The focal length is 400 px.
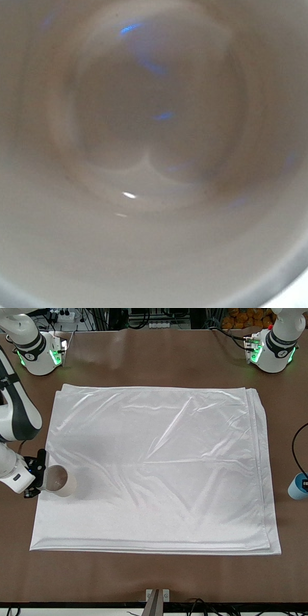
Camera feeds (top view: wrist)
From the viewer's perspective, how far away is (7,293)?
0.262ft

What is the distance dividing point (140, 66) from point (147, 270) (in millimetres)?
83

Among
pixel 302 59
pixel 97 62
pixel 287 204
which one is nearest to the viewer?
pixel 287 204

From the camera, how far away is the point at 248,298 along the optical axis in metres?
0.082

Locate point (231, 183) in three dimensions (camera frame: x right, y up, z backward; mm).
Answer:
(30, -11, -155)

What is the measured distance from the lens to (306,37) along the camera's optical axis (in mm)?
131

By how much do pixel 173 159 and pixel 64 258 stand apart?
71 millimetres

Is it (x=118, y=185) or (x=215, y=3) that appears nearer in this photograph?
(x=215, y=3)

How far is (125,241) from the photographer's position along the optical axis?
0.398 feet

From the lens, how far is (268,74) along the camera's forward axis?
0.473 ft

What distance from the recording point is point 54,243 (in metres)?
0.104

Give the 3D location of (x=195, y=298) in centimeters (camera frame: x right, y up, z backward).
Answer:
(0.9, -3.0, -8.5)

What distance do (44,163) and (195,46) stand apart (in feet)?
0.230

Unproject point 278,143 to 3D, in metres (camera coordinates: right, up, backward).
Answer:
(0.045, 0.004, -0.142)

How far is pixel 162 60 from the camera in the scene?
15.5cm

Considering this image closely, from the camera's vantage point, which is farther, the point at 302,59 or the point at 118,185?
the point at 118,185

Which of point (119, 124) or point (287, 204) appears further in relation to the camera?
point (119, 124)

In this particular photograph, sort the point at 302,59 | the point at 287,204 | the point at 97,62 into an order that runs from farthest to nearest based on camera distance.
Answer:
1. the point at 97,62
2. the point at 302,59
3. the point at 287,204

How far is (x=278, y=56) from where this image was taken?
138 mm

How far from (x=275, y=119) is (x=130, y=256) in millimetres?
72

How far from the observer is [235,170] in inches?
6.12

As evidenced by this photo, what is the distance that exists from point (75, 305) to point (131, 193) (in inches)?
3.04

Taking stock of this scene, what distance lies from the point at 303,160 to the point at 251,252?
0.047 m
